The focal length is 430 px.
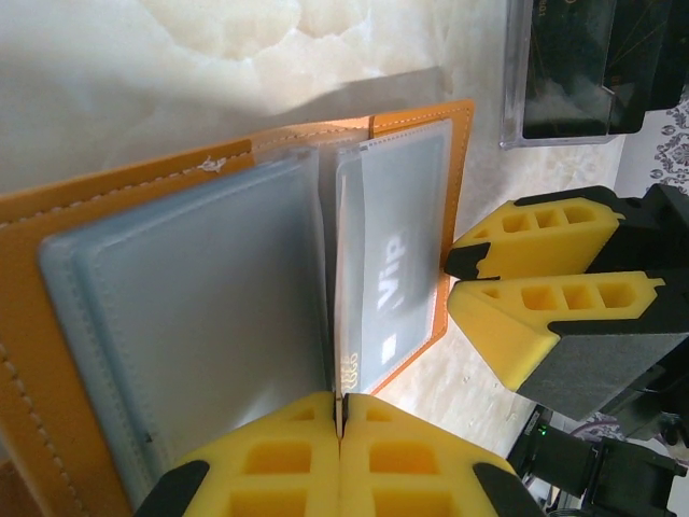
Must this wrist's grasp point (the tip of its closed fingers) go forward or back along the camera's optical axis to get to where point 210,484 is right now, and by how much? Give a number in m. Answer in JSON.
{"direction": "back", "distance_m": 0.037}

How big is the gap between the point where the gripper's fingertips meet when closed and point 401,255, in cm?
6.4

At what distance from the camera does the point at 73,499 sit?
7.4 cm

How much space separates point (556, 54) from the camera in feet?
0.644

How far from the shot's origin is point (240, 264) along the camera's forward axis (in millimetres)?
88

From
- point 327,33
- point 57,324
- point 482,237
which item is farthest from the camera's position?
point 482,237

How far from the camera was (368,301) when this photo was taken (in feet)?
0.442

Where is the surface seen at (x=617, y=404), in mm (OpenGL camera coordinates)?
(103, -52, -154)

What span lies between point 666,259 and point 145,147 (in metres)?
0.178

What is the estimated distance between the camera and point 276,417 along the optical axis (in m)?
0.078

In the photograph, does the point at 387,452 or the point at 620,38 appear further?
the point at 620,38

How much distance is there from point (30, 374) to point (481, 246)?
14.8 cm

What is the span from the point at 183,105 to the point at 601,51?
19.5 centimetres

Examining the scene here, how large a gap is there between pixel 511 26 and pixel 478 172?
6.9 centimetres

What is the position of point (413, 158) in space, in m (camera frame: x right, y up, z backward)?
(0.024, 0.032, -0.132)

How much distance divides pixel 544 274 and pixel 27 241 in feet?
0.568

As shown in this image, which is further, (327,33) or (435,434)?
(327,33)

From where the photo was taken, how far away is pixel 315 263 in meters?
0.110

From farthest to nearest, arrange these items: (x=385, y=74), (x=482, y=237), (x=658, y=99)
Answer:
(x=658, y=99) > (x=482, y=237) > (x=385, y=74)

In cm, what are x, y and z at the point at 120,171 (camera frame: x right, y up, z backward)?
(-3.6, 1.5, -7.0)

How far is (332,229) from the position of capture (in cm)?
11.0

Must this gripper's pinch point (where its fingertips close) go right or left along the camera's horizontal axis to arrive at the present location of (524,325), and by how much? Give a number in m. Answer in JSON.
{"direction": "right", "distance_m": 0.059}

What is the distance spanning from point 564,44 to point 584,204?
0.081 meters

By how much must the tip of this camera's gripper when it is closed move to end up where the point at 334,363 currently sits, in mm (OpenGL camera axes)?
(-2, 4, -33)

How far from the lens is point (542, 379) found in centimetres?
14.4

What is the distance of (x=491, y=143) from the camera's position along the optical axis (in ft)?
0.699
